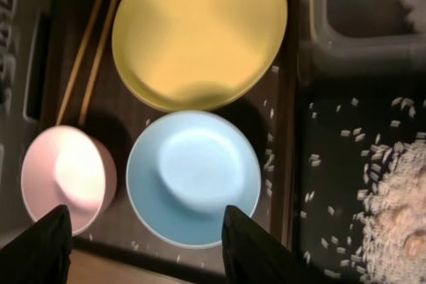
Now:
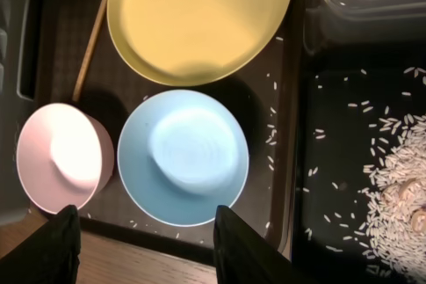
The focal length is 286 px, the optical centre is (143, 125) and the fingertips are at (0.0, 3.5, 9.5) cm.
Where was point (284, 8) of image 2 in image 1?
[281, 34]
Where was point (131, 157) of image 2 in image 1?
[139, 177]
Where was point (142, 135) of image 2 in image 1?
[151, 156]
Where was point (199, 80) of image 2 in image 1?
[201, 105]
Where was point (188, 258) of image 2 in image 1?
[188, 279]
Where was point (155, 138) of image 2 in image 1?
[163, 158]
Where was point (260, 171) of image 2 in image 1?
[262, 192]
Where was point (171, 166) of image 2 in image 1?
[179, 185]
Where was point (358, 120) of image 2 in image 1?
[352, 147]
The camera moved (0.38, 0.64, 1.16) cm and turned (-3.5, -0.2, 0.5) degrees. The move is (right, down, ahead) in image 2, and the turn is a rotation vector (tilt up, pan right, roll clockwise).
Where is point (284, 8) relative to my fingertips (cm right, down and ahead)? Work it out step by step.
Same point in image 1: (281, 34)
Lens distortion: small
With the camera's turn undone = (281, 34) rotated by (3.5, 0.2, -0.5) degrees = (284, 13)
Disparity in y = 13 - 8 = 5 px, too small to triangulate
Estimated depth ≈ 24.3 cm
Right of the camera = (x - centre x) × depth / focal length = (284 - 143) × 24.3 / 286 = 12.0 cm
Down from the camera = (y - centre y) × depth / focal length = (8 - 125) × 24.3 / 286 = -9.9 cm
Offset = (right, down, depth) - fingertips = (12.0, -9.9, 24.3) - (0.0, 3.5, 9.5) = (12.0, -13.4, 14.8) cm
Between the fingers? no
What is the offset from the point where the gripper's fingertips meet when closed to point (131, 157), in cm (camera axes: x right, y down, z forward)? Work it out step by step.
Same point in image 1: (139, 177)
Lens distortion: small
With the camera's turn undone = (139, 177) rotated by (3.5, 0.2, -0.5) degrees = (140, 159)
Disparity in x = 140 - 131 = 9 px, too small to triangulate
Estimated depth ≈ 28.6 cm
Right of the camera = (x - centre x) × depth / focal length = (131 - 143) × 28.6 / 286 = -1.2 cm
Down from the camera = (y - centre y) × depth / focal length = (157 - 125) × 28.6 / 286 = 3.2 cm
Offset = (right, down, depth) - fingertips = (-1.2, 3.2, 28.6) - (0.0, 3.5, 9.5) = (-1.2, -0.3, 19.1) cm
Between the fingers? no
